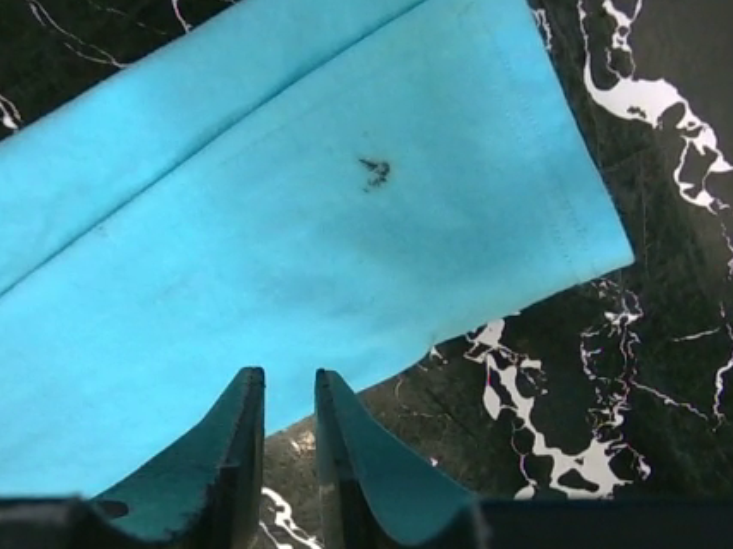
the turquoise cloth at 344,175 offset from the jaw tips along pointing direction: 113 millimeters.
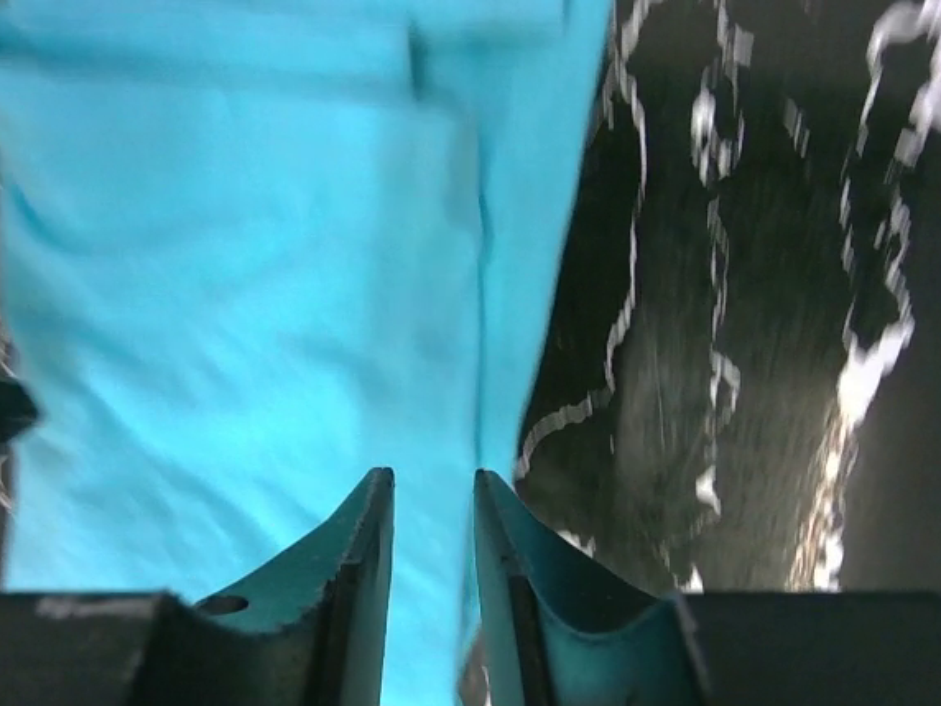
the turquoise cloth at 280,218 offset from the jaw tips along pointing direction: 81 millimeters.
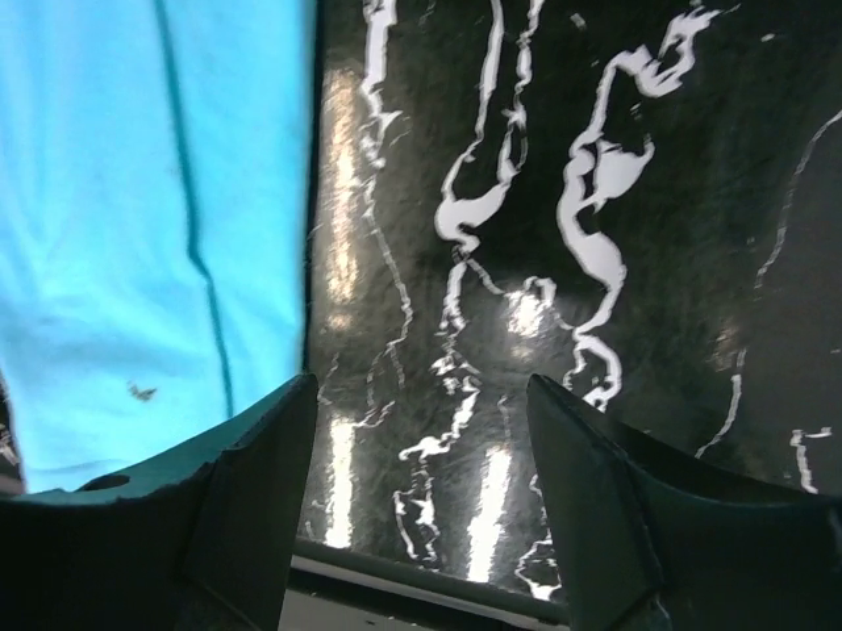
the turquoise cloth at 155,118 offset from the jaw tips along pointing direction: 83 millimeters.
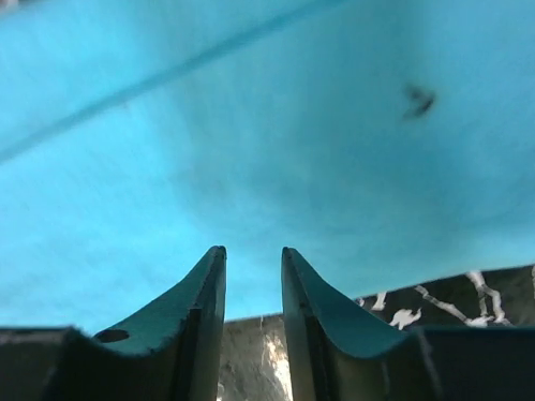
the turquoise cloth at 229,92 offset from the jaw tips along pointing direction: 55 millimeters.
